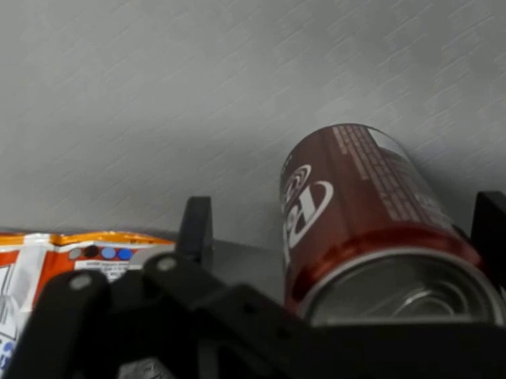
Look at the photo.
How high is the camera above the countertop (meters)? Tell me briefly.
The camera is at 0.207 metres.
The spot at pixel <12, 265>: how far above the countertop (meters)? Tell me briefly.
It's 0.052 metres up.
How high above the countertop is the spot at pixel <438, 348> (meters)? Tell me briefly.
It's 0.136 metres up.
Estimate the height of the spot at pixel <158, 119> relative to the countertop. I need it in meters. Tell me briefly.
Its height is 0.000 metres.
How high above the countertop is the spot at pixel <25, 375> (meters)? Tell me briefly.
Its height is 0.147 metres.
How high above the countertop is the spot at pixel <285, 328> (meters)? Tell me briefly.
Its height is 0.139 metres.
